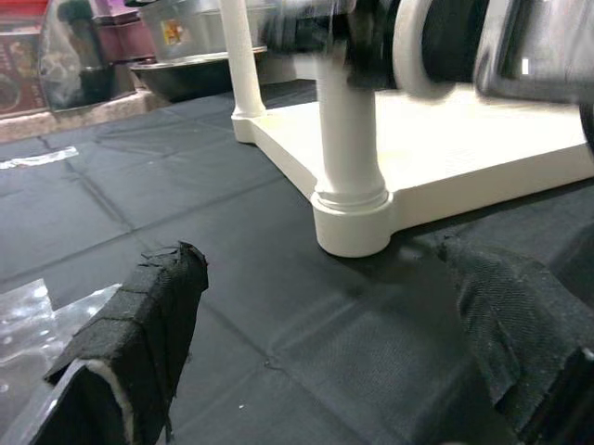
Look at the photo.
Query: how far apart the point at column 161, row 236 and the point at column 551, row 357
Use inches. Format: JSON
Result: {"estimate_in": 11.4}
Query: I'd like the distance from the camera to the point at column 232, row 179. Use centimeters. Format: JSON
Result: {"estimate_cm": 40.8}
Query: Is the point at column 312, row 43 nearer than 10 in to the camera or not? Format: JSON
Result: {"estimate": true}
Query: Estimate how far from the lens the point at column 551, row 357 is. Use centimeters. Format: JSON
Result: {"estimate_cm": 6.1}
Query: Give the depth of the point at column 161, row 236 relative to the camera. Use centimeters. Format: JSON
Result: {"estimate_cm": 30.7}
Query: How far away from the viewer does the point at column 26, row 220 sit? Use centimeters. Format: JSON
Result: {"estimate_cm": 35.9}
